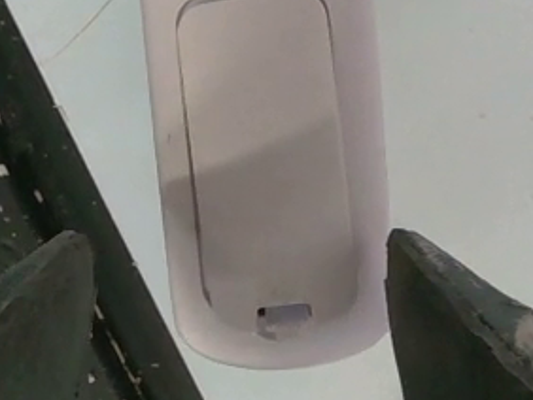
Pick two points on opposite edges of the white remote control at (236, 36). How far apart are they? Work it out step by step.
Physical size ≈ 4.3 cm
Edge pixels: (147, 43), (373, 26)
Apparent size = √((373 − 147)² + (43 − 26)²) = 227 px
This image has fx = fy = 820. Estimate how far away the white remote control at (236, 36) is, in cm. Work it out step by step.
Distance = focal length × physical size ÷ apparent size = 820 × 4.3 ÷ 227 = 15.5 cm
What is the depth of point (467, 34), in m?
0.34
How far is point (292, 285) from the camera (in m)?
0.16
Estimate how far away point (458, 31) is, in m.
0.34
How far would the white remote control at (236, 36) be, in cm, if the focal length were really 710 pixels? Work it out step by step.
Distance = focal length × physical size ÷ apparent size = 710 × 4.3 ÷ 227 = 13.4 cm
